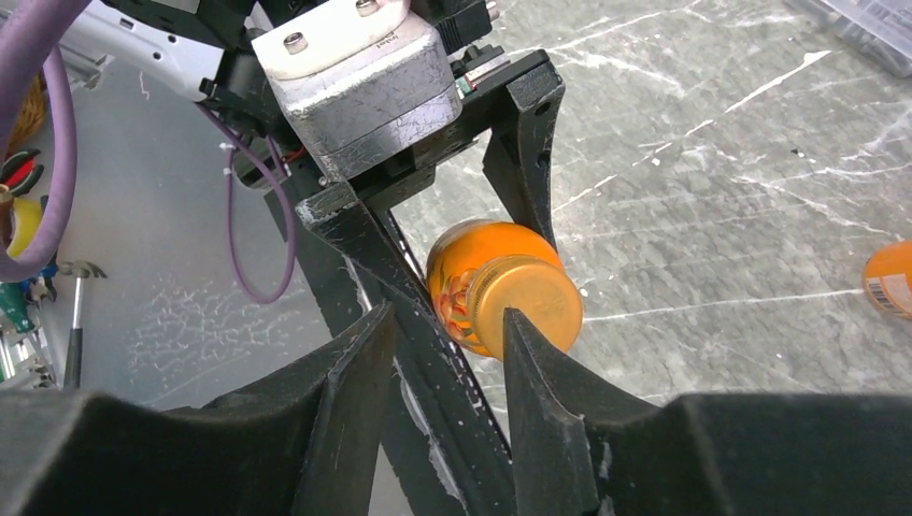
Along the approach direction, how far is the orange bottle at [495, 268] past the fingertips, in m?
about 0.026 m
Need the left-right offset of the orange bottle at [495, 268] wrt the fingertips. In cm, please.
1.7 cm to the right
